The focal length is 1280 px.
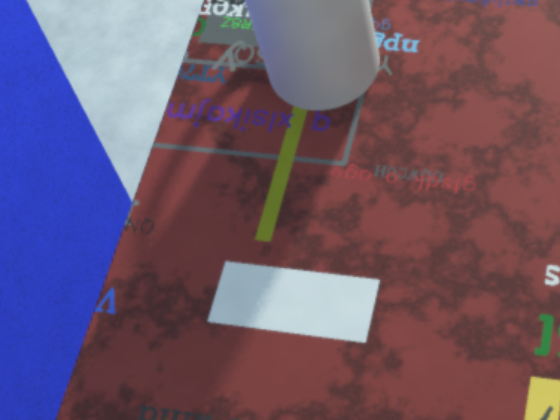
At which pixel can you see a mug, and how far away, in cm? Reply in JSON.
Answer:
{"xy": [315, 18], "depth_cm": 74.9}

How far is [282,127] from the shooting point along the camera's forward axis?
821 millimetres

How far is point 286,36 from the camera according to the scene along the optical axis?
0.764 m

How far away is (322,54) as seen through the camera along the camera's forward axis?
30.56 inches

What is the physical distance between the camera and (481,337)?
28.18 inches

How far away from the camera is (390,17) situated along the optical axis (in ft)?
2.799

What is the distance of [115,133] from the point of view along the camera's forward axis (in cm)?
188.0

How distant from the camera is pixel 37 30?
1353 millimetres

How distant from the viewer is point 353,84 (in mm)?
810
